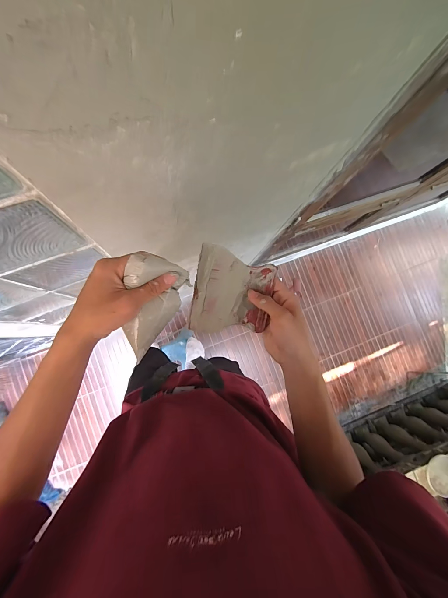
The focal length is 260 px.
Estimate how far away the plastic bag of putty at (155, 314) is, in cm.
30.8
